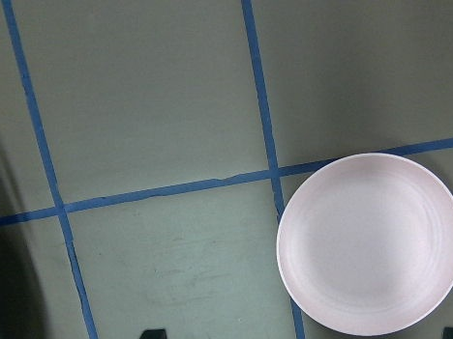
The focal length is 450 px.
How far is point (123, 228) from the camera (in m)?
0.502
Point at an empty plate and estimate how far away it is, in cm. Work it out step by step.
Location: (370, 242)
Edges: (370, 154), (370, 336)
Span in pixels = 336 - 154 = 182 px
Physical span ≈ 19.7 cm
Distance from the camera = focal length × physical span / span in pixels = 450 × 19.7 / 182 = 48.7 cm
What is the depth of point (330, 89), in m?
0.468
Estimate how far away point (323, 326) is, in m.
0.524
